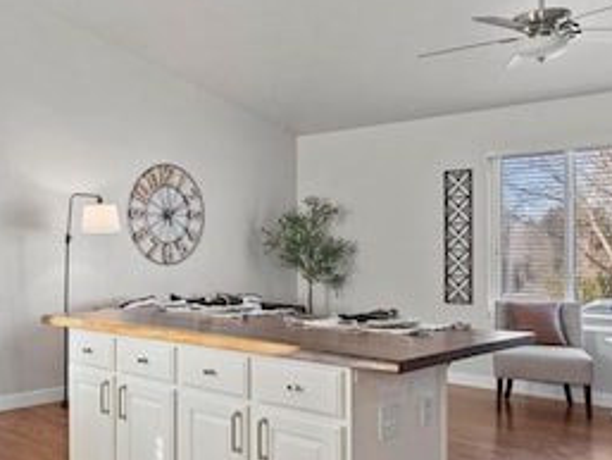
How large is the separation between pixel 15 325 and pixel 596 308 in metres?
4.40

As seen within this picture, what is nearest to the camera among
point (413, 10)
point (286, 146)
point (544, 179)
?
point (413, 10)

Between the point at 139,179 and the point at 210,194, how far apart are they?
86 cm

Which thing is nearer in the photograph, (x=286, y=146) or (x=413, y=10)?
(x=413, y=10)

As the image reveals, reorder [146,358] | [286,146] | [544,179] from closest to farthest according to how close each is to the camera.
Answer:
[146,358]
[544,179]
[286,146]

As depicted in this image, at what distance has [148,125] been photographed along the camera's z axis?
250 inches

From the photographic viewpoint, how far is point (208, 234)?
6870mm

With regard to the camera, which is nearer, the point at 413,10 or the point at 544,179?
the point at 413,10

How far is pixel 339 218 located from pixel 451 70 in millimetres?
2089

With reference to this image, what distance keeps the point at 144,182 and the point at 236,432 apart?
3983mm

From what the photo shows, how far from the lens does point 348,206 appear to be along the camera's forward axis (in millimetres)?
7506

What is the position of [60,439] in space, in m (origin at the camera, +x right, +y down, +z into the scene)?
(-1.54, 1.32, 4.45)

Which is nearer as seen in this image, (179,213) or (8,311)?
(8,311)

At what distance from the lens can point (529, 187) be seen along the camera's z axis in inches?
259

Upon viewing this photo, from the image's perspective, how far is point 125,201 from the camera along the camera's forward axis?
6.12 metres

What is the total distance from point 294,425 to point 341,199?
17.0ft

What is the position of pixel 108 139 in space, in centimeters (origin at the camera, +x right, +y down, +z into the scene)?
(-163, -74, 601)

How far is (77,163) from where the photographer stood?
18.9 feet

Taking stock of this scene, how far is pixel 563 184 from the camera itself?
6423 millimetres

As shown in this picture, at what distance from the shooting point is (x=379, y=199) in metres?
7.31

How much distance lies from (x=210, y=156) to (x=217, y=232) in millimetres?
705

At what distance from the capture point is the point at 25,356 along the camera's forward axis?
5.33 metres

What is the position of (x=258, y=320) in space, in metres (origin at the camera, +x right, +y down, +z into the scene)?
(-0.22, 0.39, 3.25)
